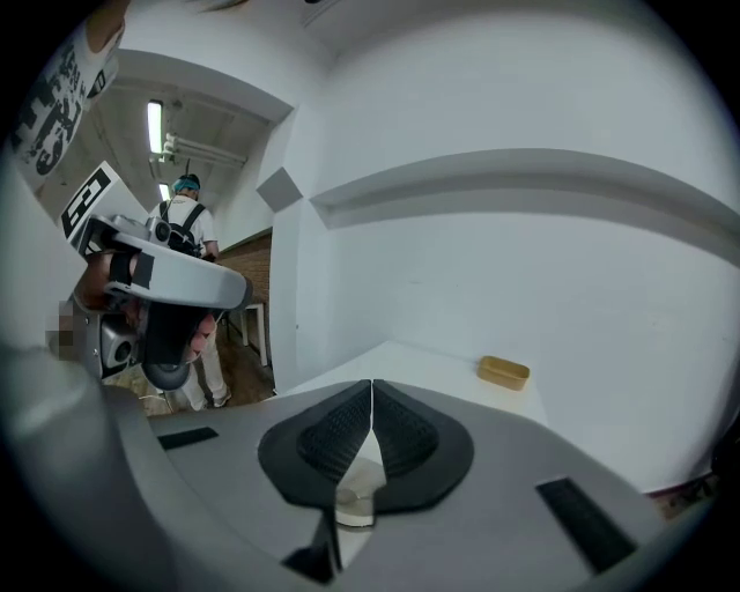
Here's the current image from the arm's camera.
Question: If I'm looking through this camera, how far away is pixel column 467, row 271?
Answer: ~64.5 centimeters

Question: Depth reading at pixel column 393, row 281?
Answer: ~84.3 centimeters

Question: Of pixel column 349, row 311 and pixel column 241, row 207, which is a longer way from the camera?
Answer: pixel column 241, row 207

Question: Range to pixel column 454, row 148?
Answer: ~48.9 centimeters

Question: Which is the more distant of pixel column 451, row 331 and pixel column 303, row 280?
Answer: pixel column 303, row 280

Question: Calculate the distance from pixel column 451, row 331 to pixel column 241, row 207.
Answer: ~313.6 centimeters

